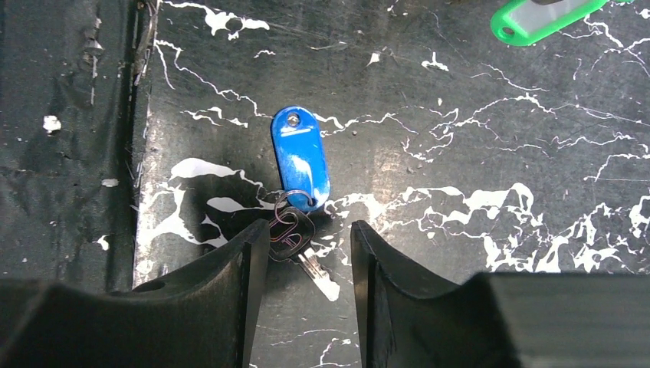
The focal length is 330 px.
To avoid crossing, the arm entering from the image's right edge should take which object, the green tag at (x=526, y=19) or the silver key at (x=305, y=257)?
The green tag
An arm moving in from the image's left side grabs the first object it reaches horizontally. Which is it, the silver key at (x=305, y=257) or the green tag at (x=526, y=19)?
The silver key
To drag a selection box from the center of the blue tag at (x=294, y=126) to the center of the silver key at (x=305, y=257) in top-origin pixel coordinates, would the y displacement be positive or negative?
Positive
